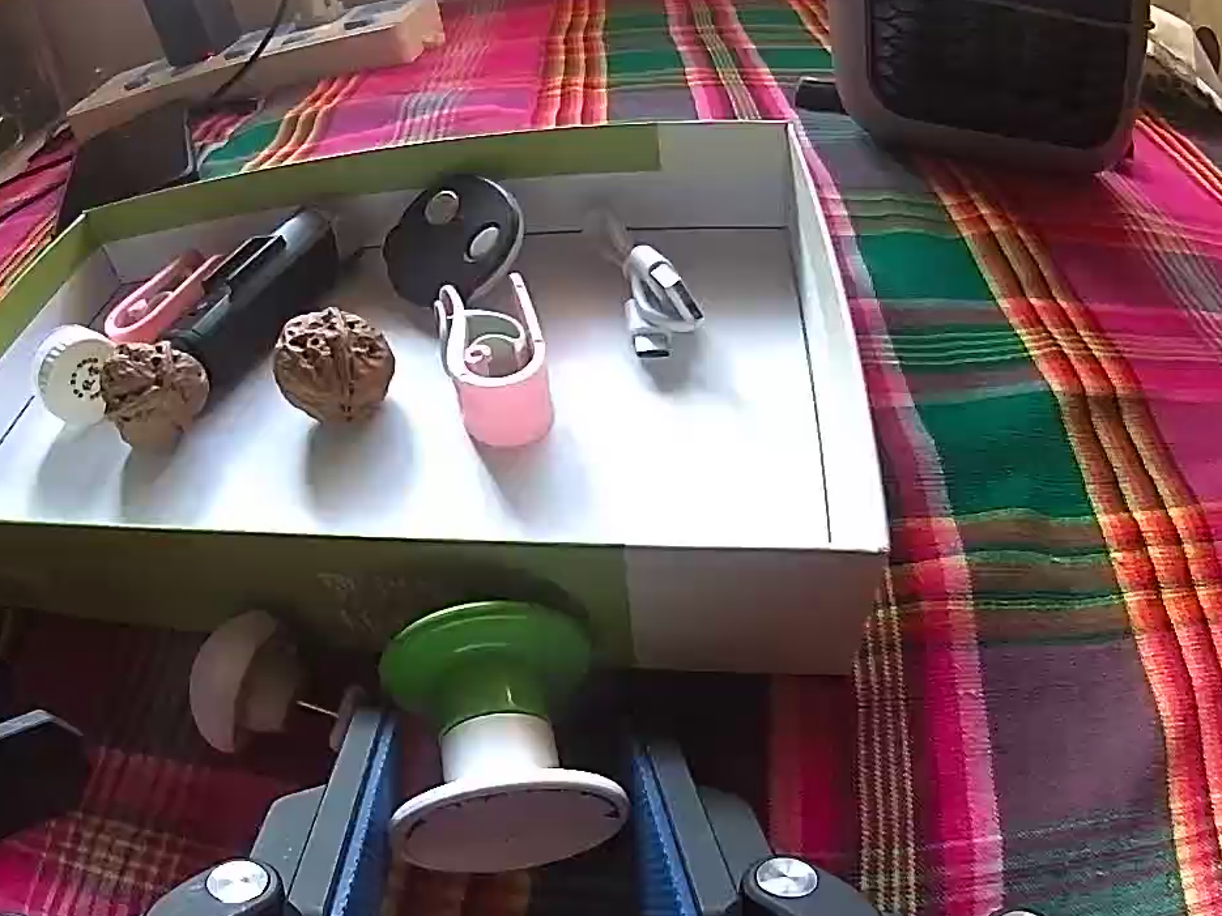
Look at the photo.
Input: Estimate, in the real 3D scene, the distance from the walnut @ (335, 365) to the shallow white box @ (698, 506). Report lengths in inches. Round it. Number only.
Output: 3
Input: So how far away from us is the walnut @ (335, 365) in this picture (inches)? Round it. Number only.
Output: 7
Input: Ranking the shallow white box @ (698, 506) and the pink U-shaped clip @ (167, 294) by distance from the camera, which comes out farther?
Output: pink U-shaped clip
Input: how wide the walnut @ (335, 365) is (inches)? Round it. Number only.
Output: 1
